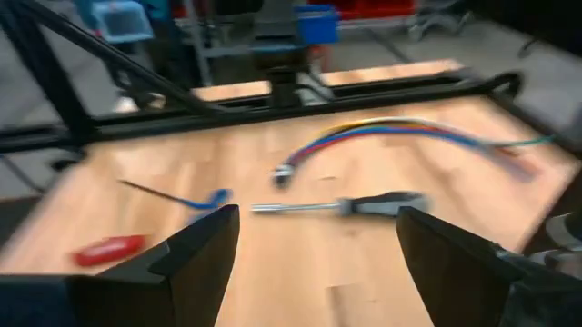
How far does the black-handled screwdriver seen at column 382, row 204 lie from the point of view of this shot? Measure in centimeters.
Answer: Its depth is about 32.7 cm.
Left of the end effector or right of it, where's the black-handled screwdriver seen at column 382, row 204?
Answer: Confirmed: right.
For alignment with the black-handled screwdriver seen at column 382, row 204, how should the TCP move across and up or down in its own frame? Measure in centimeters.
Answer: It's 9.0 cm right and 10.1 cm down in the gripper's frame.
